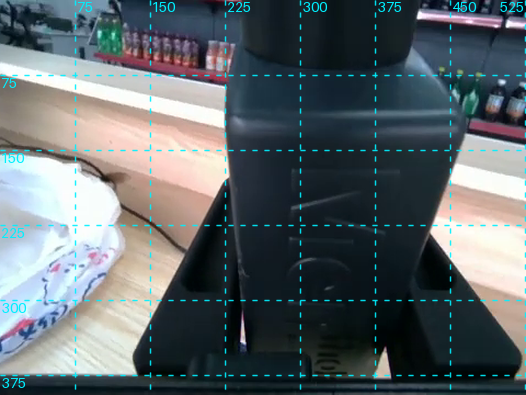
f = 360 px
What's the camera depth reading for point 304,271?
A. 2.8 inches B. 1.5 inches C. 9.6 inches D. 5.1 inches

A.

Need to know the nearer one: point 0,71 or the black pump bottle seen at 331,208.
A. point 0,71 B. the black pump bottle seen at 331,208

B.

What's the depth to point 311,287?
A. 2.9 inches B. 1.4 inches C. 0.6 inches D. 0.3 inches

A.

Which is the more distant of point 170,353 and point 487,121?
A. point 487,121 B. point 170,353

A.

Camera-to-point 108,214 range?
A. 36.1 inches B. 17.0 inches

B.

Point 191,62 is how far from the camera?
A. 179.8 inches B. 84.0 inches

B.

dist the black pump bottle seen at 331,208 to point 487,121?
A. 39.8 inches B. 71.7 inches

B.

